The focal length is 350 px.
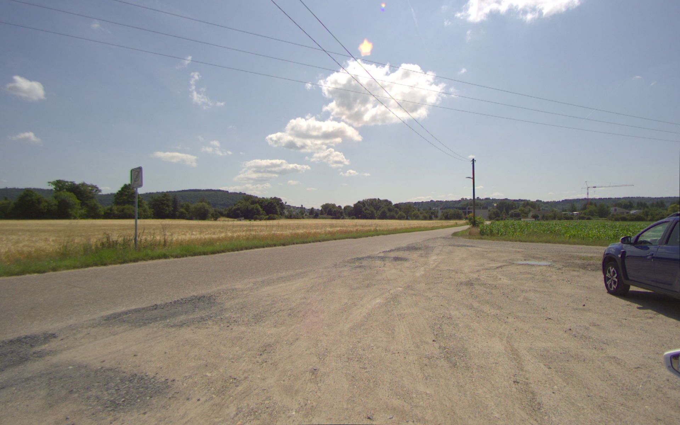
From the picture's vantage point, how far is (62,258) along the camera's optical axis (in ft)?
29.6

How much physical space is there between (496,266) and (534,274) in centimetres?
151

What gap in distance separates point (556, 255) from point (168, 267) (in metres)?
13.3

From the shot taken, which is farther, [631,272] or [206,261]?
[206,261]

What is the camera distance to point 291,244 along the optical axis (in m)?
16.1

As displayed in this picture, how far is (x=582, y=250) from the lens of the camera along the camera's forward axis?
49.5 ft

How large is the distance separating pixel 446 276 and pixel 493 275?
1.46 meters

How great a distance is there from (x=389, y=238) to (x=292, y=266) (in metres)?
12.4

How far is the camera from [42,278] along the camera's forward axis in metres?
7.07

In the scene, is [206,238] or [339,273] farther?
[206,238]

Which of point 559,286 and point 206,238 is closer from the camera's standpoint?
point 559,286

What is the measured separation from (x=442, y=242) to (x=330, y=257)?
362 inches

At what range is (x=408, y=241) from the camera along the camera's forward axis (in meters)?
19.7

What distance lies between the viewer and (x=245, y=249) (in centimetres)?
1342

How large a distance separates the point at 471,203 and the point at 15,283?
41870mm

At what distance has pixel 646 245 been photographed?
6191 mm

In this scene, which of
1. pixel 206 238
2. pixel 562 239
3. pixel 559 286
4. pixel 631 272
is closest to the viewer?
pixel 631 272

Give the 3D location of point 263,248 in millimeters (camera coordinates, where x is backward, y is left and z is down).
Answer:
(-13783, 3119, 1286)

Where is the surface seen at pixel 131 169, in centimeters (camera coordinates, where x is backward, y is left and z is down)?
(-1171, 709, -147)

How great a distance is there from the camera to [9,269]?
7844mm

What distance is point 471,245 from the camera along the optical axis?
17.1 metres

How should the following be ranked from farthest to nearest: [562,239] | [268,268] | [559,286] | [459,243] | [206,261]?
[562,239]
[459,243]
[206,261]
[268,268]
[559,286]

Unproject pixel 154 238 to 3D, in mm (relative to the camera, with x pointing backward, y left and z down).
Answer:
(-13076, 7047, 832)
